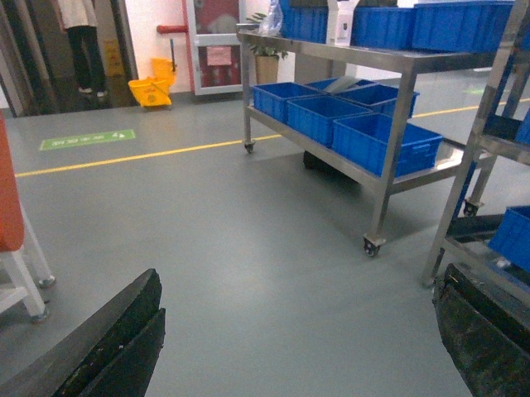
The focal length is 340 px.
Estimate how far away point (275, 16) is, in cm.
206.2
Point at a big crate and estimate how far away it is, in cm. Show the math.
Position in the image: (510, 241)
Edge pixels: (509, 208), (509, 260)
Apparent span = 260 - 208 = 52 px
Actual span ~ 19.0 cm
Distance from the camera = focal length * actual span / apparent span = 340 * 19.0 / 52 = 124.2 cm
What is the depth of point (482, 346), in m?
0.080
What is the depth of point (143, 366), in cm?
8.9
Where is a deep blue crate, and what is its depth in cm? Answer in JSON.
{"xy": [361, 136], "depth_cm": 155.2}
